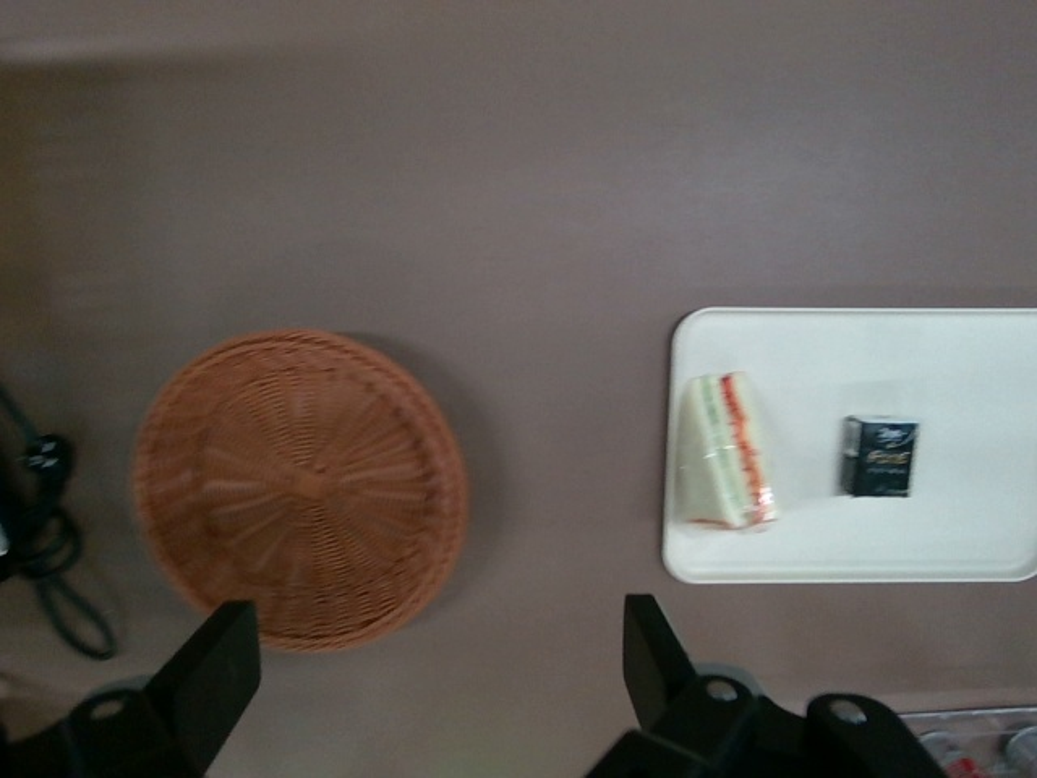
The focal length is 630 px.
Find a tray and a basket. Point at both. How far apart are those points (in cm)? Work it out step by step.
Tray: pixel (956, 368), depth ≈ 57.6 cm
Basket: pixel (300, 482), depth ≈ 58.9 cm
Gap in the image plane ≈ 61.9 cm
Depth gap = 58.9 - 57.6 = 1.3 cm
Distance = √(gap in the image plane² + depth gap²) = √(61.9² + 1.3²) = 61.9 cm
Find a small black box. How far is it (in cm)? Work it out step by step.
Position in the image: (880, 441)
Edges: (876, 495), (882, 417)
Apparent size = √((882 - 876)² + (495 - 417)²) = 78 px
Actual size ≈ 7.2 cm
Distance from the camera = focal length · actual size / apparent size = 630 · 7.2 / 78 = 58.2 cm
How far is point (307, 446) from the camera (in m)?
0.58
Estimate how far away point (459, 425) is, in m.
0.59
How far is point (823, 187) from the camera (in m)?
0.55
